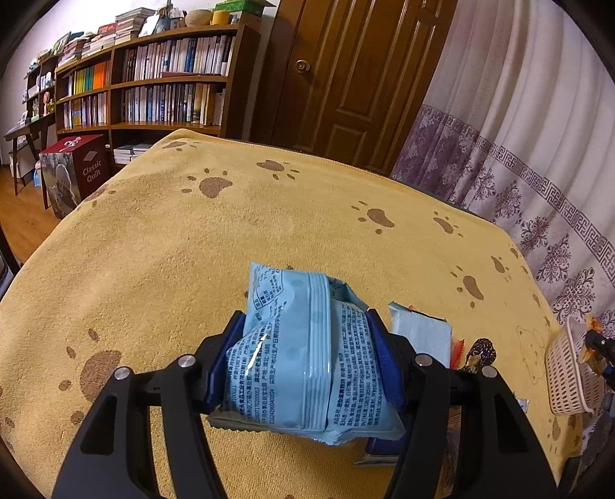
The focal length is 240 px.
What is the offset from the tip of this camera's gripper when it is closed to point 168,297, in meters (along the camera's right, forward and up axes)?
(-0.103, 0.025, 0.001)

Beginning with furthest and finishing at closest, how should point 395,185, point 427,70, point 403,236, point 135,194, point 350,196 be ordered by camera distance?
point 427,70
point 395,185
point 350,196
point 403,236
point 135,194

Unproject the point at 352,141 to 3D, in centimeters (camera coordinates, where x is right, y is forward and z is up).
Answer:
(24.9, 114.0, 59.4)

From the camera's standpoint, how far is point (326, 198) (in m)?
0.316

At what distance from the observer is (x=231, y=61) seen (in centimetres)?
70.7

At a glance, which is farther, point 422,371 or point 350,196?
point 350,196

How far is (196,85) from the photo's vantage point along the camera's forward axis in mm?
827

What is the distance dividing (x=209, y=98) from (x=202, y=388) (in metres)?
1.163

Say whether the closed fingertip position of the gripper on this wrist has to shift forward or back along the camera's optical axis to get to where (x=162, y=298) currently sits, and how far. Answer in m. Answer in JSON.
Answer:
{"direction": "forward", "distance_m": 0.022}

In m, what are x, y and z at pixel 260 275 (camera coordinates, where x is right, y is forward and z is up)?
(-0.022, 0.114, -0.011)

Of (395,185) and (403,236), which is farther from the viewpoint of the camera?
(395,185)

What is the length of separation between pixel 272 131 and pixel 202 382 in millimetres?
1298

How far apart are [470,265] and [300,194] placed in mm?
274

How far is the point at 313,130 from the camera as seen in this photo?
3.693 ft

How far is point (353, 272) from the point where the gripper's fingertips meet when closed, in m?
0.113

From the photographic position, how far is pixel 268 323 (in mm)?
91

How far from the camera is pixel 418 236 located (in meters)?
0.312

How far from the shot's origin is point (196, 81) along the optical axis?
0.809 meters

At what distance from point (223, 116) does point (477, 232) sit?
1030mm

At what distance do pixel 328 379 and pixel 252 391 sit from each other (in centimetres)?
2.7

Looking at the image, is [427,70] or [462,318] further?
[427,70]

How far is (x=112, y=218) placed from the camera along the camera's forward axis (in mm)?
181

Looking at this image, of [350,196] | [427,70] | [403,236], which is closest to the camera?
[403,236]

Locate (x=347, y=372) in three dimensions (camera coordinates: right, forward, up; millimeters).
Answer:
(15, 78, -44)

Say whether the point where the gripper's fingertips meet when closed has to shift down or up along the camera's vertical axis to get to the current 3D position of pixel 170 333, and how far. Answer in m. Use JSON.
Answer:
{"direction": "down", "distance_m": 0.021}

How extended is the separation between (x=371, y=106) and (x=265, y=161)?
3.195ft

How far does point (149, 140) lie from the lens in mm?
1058
